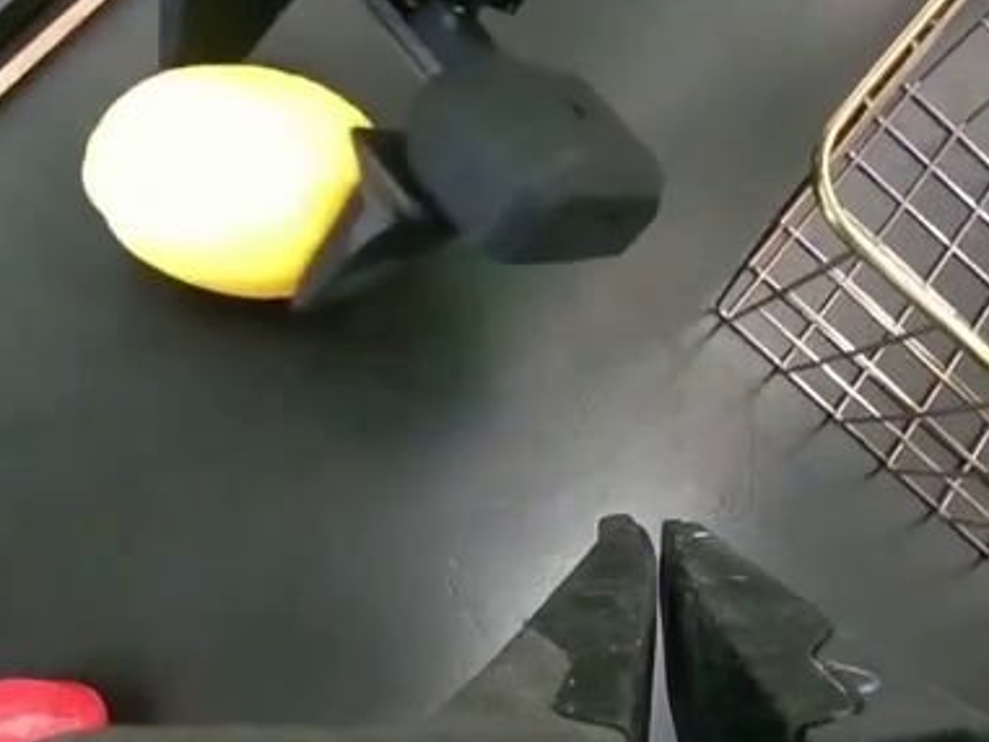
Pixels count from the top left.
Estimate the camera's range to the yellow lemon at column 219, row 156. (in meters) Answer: Approximately 0.223m.
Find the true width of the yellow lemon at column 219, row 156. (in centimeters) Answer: I'd put it at 6.9cm.
